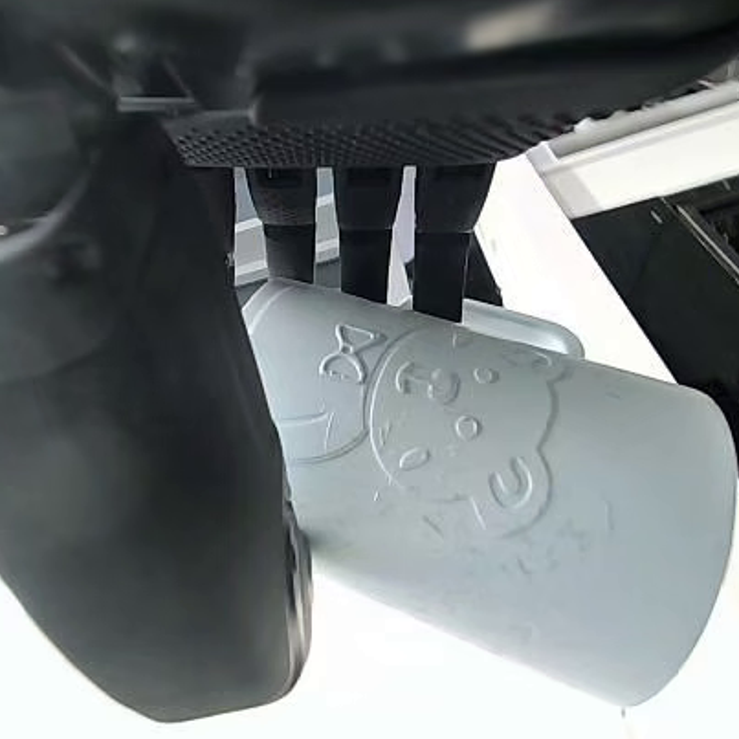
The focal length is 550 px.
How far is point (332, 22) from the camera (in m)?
0.047
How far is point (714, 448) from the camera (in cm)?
9.6
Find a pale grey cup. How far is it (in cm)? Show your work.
Location: (510, 505)
Edges: (429, 622), (515, 342)
Apparent size = √((515 - 429)² + (622 - 342)²) = 293 px
Physical size ≈ 5.4 cm
Distance from the camera = focal length · physical size / apparent size = 550 · 5.4 / 293 = 10.1 cm
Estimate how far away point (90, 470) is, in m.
0.052
